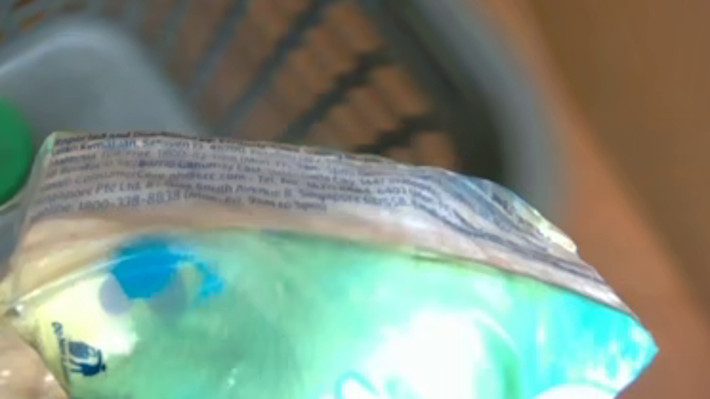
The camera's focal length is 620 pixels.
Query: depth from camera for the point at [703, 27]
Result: Looks like 0.536 m.
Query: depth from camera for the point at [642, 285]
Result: Looks like 0.619 m.
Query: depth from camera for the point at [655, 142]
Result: Looks like 0.621 m.
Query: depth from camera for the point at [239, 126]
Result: Looks like 0.396 m.
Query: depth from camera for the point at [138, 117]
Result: Looks like 0.426 m.
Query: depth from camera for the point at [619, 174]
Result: Looks like 0.640 m.
